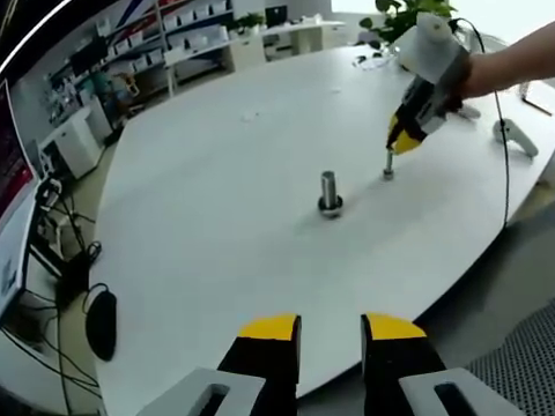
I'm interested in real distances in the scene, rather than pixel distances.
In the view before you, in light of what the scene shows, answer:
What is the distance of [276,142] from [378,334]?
467 millimetres

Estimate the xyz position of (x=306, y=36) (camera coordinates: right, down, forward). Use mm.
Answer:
(301, -2488, 2917)

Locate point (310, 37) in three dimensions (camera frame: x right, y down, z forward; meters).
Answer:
(0.351, -2.459, 2.904)

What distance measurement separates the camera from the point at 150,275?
341mm

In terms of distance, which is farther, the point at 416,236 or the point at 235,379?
the point at 416,236

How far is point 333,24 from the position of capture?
263.8 cm

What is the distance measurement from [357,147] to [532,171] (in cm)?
40.7

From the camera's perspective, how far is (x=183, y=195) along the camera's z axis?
45.3 centimetres

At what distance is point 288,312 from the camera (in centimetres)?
26.4

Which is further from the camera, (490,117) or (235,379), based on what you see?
(490,117)

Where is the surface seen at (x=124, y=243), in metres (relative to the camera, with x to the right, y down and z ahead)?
(-0.300, 0.066, 0.403)

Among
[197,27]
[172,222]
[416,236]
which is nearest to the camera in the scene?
[416,236]

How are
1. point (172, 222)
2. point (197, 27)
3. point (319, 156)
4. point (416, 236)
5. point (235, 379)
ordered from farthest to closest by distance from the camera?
1. point (197, 27)
2. point (319, 156)
3. point (172, 222)
4. point (416, 236)
5. point (235, 379)

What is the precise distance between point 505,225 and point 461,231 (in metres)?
0.09

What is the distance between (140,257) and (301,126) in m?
0.43

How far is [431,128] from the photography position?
252mm

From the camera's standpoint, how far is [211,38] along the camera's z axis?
2.58 m

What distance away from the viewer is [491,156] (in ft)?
1.17

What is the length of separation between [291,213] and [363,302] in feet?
0.55

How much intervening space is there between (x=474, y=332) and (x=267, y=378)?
26.4 cm

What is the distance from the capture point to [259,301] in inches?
11.09

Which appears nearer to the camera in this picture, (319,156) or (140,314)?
(140,314)

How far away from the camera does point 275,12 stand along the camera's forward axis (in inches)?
111.04
